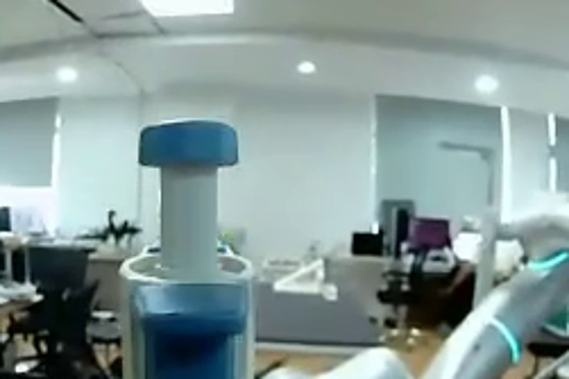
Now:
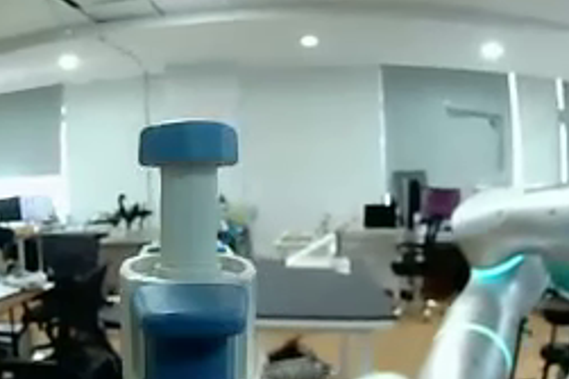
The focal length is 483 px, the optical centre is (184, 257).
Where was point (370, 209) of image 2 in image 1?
[358, 237]
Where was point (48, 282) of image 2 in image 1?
[37, 294]
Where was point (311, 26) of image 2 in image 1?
[309, 52]
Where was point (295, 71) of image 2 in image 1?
[291, 96]
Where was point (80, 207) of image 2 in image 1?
[69, 221]
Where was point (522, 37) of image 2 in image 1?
[516, 72]
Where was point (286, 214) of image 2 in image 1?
[275, 238]
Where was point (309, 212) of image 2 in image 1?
[297, 237]
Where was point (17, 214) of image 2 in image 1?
[5, 224]
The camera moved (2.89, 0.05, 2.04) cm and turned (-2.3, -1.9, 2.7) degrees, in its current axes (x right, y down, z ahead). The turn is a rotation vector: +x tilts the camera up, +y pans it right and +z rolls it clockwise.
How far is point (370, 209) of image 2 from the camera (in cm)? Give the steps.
Same point in image 1: (358, 237)
Lens distortion: too large to triangulate
Estimated depth ≈ 471.3 cm
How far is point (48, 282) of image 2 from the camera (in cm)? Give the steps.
Same point in image 1: (37, 294)
Lens distortion: small
Corrected for the turn = (37, 294) rotated by (2.3, 1.9, -2.7) degrees = (56, 281)
Disparity in x = 56 − 48 = 8 px, too small to triangulate
Estimated depth ≈ 250.3 cm
